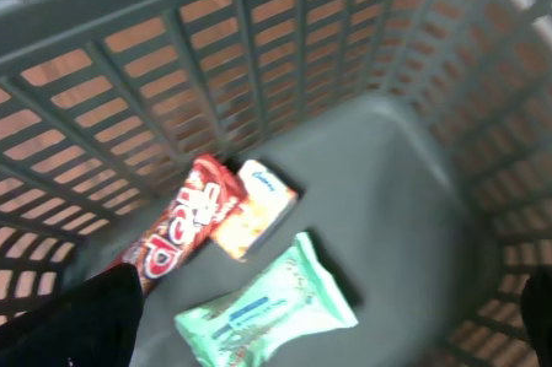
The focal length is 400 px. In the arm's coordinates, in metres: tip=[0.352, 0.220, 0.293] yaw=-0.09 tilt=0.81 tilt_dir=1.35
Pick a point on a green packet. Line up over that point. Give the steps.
Green packet: pixel (290, 306)
Going straight down, the gripper lands at: (286, 288)
Gap right in the picture ~ 0.003 m
Gap up in the picture ~ -0.013 m
Picture right, in the arm's axes = (cos(yaw), sin(yaw)) = (cos(-0.09), sin(-0.09)) = (0.996, -0.090)
Picture up, in the arm's axes = (-sin(yaw), cos(yaw)) = (0.090, 0.996)
Move = gap right * picture right + gap up * picture up = 0.003 * (0.996, -0.090) + (-0.013) * (0.090, 0.996) = (0.002, -0.013) m
New position = tip + move = (0.352, 0.220) + (0.002, -0.013) = (0.354, 0.207) m
Length of the move = sqrt(0.002**2 + (-0.013)**2) = 0.013 m
Already lined up (within 0.02 m)? 0.013 < 0.02, so yes
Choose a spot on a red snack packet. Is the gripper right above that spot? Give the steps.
Red snack packet: pixel (210, 194)
Going straight down, the gripper lands at: (286, 288)
Gap right in the picture ~ -0.066 m
Gap up in the picture ~ 0.072 m
Picture right, in the arm's axes = (cos(yaw), sin(yaw)) = (cos(-0.09), sin(-0.09)) = (0.996, -0.090)
Picture up, in the arm's axes = (-sin(yaw), cos(yaw)) = (0.090, 0.996)
Move = gap right * picture right + gap up * picture up = -0.066 * (0.996, -0.090) + 0.072 * (0.090, 0.996) = (-0.059, 0.078) m
New position = tip + move = (0.352, 0.220) + (-0.059, 0.078) = (0.293, 0.298) m
Length of the move = sqrt((-0.059)**2 + 0.078**2) = 0.098 m
Lined up (within 0.02 m)? 0.098 >= 0.02, so no
